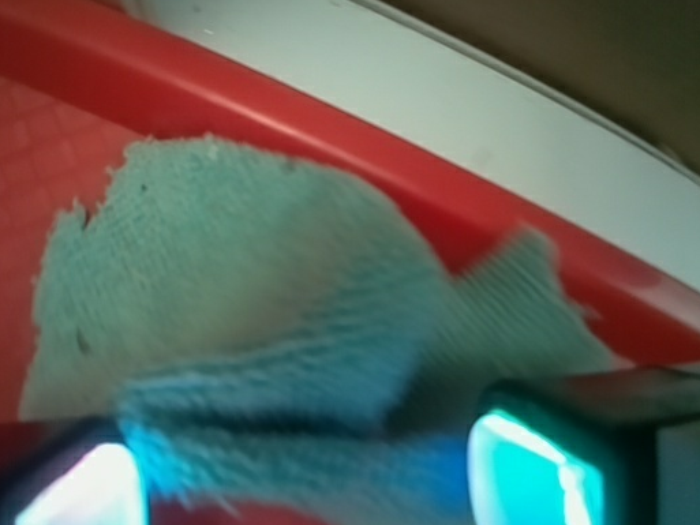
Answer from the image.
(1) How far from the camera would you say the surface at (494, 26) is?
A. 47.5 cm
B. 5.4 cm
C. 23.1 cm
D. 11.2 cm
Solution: D. 11.2 cm
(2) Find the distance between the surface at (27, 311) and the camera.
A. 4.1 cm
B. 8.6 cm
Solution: B. 8.6 cm
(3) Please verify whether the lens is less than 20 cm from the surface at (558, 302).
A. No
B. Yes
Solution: B. Yes
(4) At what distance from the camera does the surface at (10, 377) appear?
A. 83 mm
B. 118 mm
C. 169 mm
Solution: A. 83 mm
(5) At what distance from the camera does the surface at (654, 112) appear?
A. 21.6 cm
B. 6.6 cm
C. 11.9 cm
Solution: C. 11.9 cm
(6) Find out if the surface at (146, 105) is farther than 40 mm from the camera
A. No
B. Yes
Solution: B. Yes
